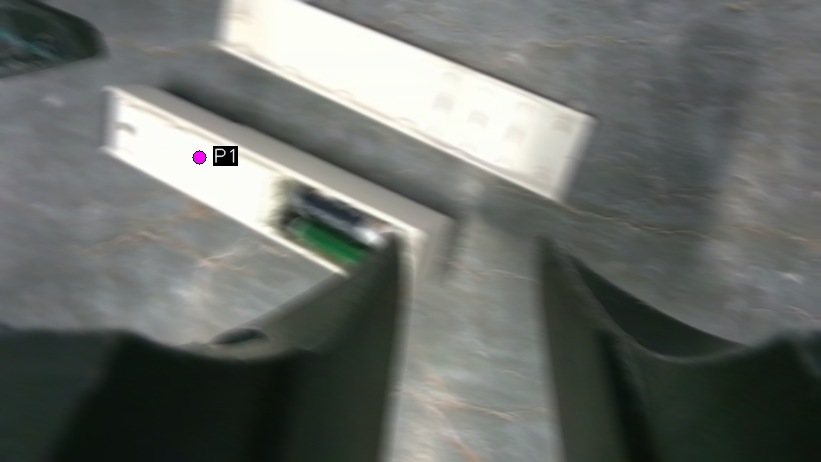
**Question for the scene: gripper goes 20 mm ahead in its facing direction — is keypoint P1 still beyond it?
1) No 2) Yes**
2

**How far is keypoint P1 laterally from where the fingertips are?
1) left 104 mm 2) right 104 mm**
1

